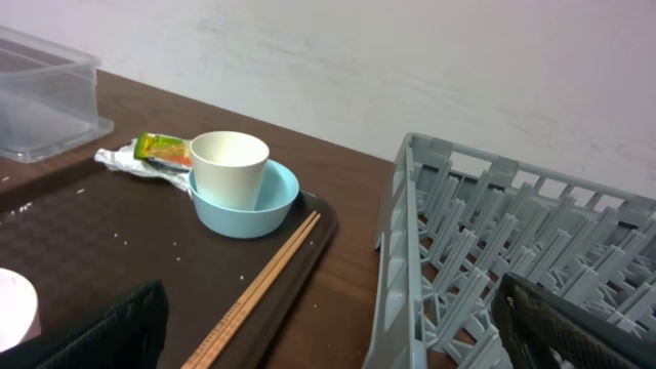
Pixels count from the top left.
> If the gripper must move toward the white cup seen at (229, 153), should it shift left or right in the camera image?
left
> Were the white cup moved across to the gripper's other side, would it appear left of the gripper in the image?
no
